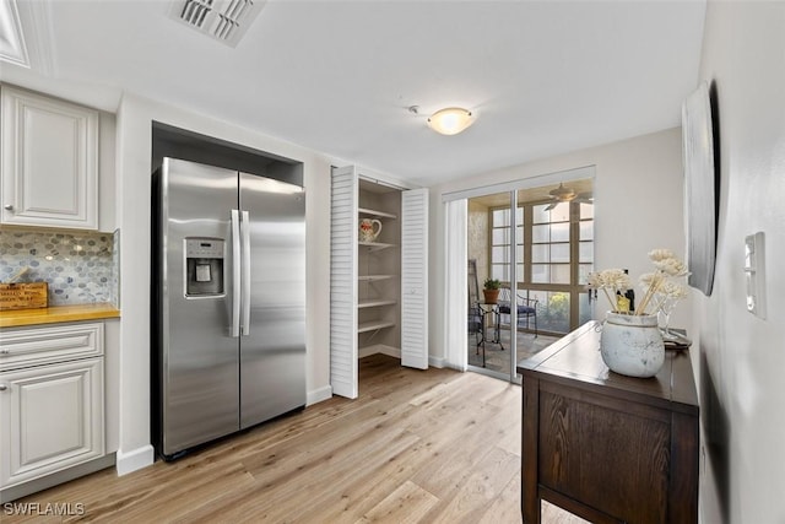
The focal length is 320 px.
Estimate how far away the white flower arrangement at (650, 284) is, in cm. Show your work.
Edge pixels: (607, 303), (689, 272)
Physical span ≈ 31.3 cm
Span in pixels = √((689 − 607)² + (303 − 272)²) = 88 px
Depth = focal length × physical span / span in pixels = 320 × 31.3 / 88 = 113.8 cm
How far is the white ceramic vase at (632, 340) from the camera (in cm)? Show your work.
Edge pixels: (632, 314), (632, 377)
Physical span ≈ 21.5 cm
Span in pixels = 377 − 314 = 63 px
Depth = focal length × physical span / span in pixels = 320 × 21.5 / 63 = 109.2 cm
